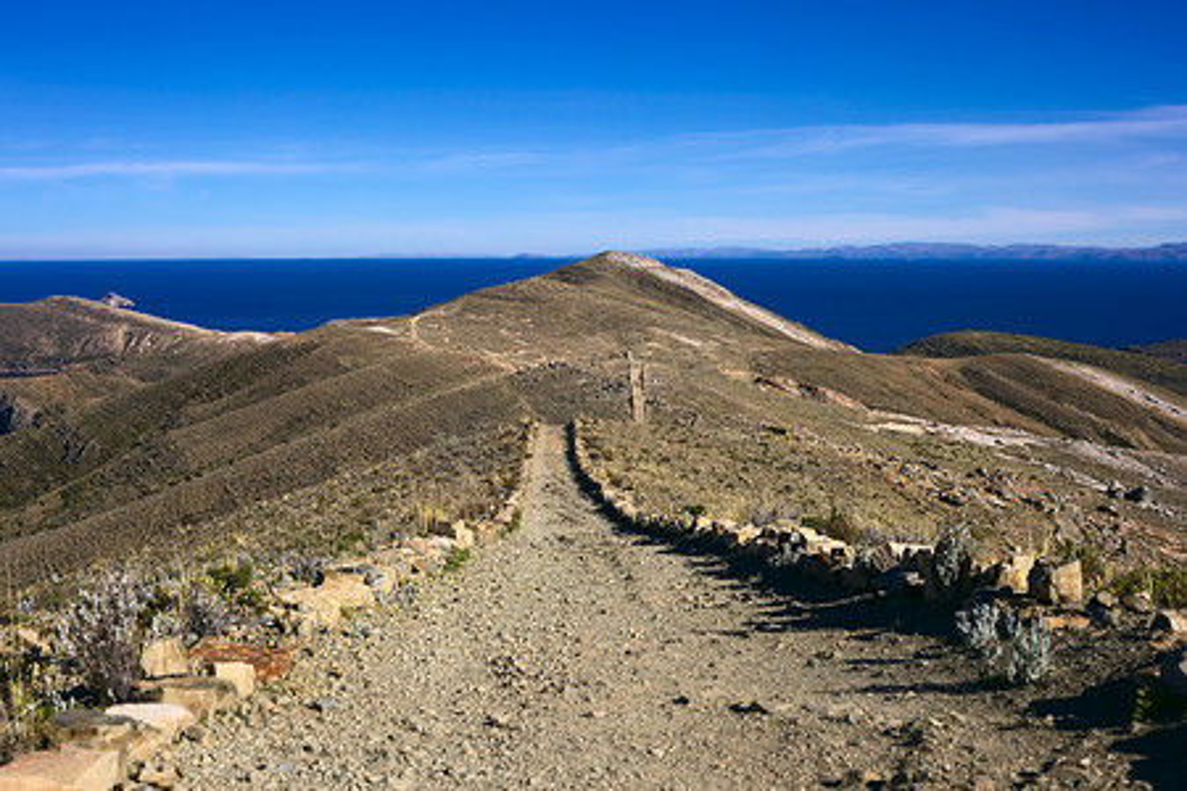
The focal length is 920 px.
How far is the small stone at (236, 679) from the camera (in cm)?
708.4
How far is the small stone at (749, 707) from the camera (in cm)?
733.6
